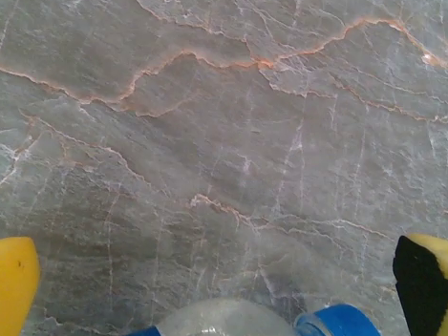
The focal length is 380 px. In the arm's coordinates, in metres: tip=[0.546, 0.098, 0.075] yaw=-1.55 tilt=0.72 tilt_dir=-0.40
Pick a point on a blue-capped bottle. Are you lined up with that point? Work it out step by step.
Blue-capped bottle: at (236, 325)
Going straight down, the gripper lands at: (166, 232)
Error right in the image ~ 0.026 m
Error up in the image ~ -0.036 m
Image right, in the arm's axes = (cos(yaw), sin(yaw)) = (cos(-1.55), sin(-1.55)) = (0.021, -1.000)
Image up, in the arm's axes = (-sin(yaw), cos(yaw)) = (1.000, 0.021)
Move = error right * image right + error up * image up = 0.026 * (0.021, -1.000) + (-0.036) * (1.000, 0.021) = (-0.035, -0.027) m
Target = tip + move = (0.546, 0.098) + (-0.035, -0.027) = (0.511, 0.071) m
Distance to move = sqrt((-0.035)**2 + (-0.027)**2) = 0.044 m
Lined up (within 0.02 m)? 0.044 >= 0.02, so no
